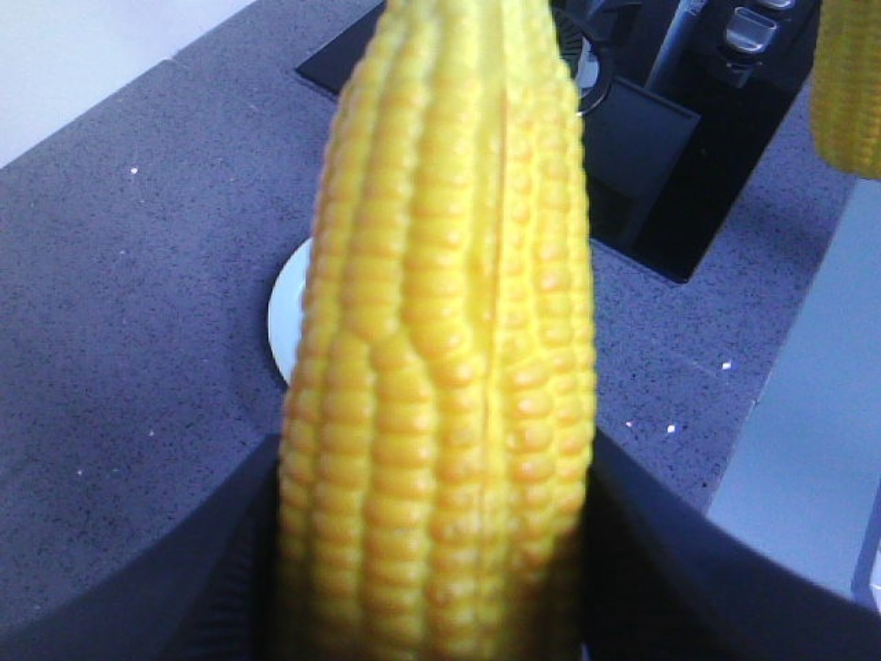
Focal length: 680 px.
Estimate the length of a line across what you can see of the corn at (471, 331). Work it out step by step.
Actual span ≈ 4.3 cm
Endpoints: (303, 326), (592, 335)
Span in the image = sqrt((592 - 303)^2 + (335 - 326)^2) = 289 px
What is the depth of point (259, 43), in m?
0.672
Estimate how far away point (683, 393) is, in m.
0.494
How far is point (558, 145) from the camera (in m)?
0.096
